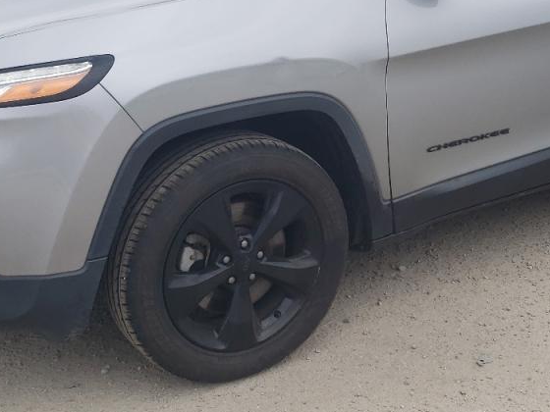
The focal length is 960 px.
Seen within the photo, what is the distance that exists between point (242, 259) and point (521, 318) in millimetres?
1125

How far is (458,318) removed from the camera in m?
3.43

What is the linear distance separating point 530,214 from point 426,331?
115 cm

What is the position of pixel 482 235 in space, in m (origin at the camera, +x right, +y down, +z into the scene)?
(0.88, 0.13, 4.05)

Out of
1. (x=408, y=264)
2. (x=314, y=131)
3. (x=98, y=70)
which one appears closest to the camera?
(x=98, y=70)

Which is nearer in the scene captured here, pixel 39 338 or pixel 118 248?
pixel 118 248

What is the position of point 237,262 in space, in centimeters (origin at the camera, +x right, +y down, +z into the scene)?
(-11, 16, 288)

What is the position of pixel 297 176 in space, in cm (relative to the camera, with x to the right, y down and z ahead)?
(7, -9, 289)

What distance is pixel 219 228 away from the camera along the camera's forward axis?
2815 millimetres

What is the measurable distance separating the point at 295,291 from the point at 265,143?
0.50 m

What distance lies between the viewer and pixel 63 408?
9.83ft

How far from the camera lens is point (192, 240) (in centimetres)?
287

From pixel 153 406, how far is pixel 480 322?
1175 millimetres

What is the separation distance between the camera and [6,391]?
3087 millimetres

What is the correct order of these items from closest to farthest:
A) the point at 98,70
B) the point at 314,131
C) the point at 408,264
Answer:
the point at 98,70
the point at 314,131
the point at 408,264

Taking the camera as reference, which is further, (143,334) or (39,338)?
(39,338)

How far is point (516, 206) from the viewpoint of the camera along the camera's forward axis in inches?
170

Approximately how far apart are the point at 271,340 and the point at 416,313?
653 mm

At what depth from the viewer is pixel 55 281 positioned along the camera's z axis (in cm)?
266

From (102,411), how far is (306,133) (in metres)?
1.05

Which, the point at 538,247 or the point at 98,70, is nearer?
the point at 98,70

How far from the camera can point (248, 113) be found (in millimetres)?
2788

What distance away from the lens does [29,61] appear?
8.51 ft
